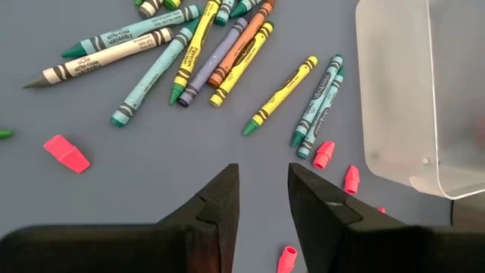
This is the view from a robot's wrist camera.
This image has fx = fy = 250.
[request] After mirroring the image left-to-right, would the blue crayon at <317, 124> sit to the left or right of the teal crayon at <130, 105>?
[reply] Left.
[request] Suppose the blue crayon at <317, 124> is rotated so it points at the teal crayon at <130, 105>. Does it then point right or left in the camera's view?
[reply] Left.
